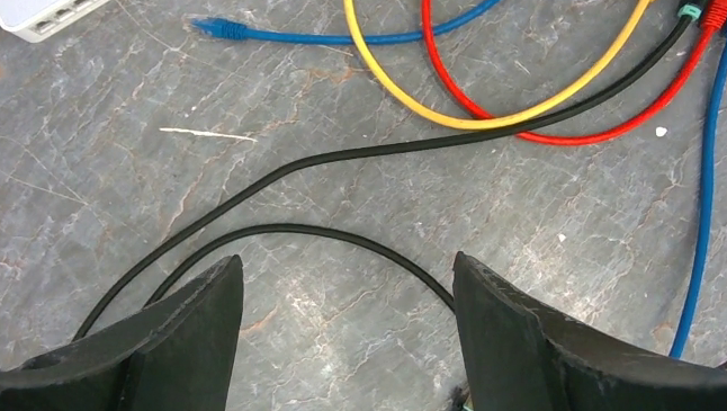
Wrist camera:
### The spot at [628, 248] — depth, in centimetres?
32.7 centimeters.

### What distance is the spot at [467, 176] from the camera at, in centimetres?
33.3 centimeters.

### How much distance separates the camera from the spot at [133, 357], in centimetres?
7.3 centimeters.

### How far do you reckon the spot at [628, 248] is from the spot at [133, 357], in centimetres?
33.0 centimeters.

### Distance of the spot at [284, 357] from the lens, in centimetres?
33.1 centimeters.

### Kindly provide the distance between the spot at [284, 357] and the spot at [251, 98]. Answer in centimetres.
18.0 centimeters.

